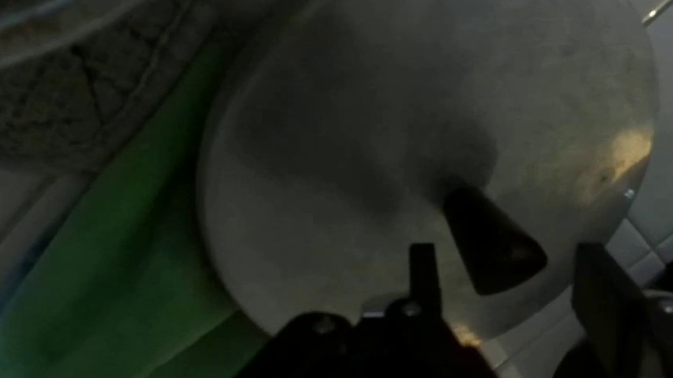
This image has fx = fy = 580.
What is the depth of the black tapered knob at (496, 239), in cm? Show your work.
True size ≈ 3.2 cm
Edge pixels: (474, 187), (516, 286)
Size in the image = sqrt((516 - 474)^2 + (286 - 187)^2) = 108 px
Distance from the camera = focal length * true size / size in the image = 580 * 3.2 / 108 = 17.2 cm
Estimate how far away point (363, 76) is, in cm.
15.0
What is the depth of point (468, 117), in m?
0.163
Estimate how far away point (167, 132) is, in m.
0.157
